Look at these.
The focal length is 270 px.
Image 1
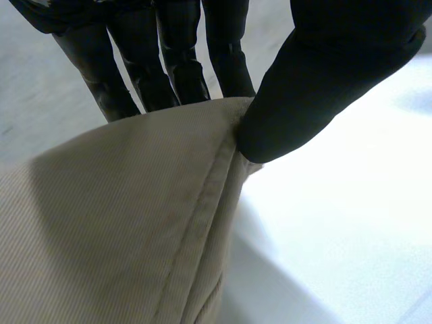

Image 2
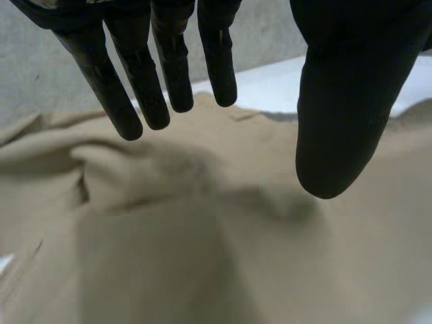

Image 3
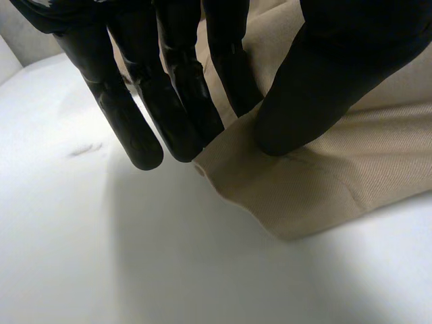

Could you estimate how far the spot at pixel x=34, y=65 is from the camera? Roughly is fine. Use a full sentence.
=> The distance from the camera to the spot at pixel x=34, y=65 is 63 cm.
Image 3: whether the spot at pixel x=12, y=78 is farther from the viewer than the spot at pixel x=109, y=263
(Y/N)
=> Y
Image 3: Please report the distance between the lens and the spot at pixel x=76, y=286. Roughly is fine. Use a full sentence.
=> Measured from the camera, the spot at pixel x=76, y=286 is 12 cm away.
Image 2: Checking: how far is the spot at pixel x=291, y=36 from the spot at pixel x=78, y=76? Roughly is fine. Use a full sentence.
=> Measured point to point, the spot at pixel x=291, y=36 and the spot at pixel x=78, y=76 are 65 cm apart.
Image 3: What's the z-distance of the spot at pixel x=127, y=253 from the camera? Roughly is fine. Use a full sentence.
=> The range from the camera to the spot at pixel x=127, y=253 is 13 cm.
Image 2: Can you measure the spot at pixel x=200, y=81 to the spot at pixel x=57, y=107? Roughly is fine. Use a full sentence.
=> From the spot at pixel x=200, y=81 to the spot at pixel x=57, y=107 it is 37 cm.
